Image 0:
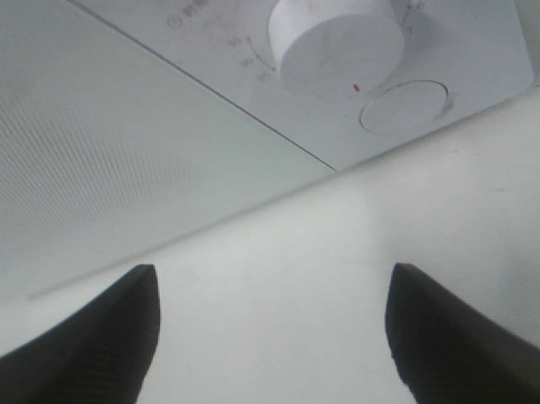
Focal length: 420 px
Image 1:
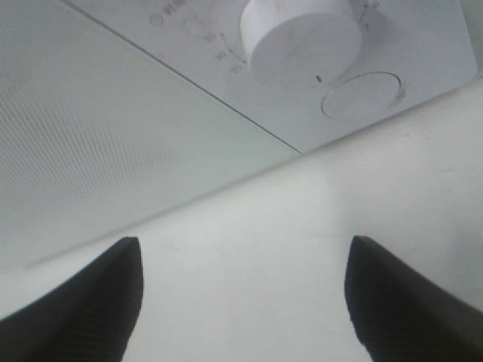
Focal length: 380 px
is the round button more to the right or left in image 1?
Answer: right
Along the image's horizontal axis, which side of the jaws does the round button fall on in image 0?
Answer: right
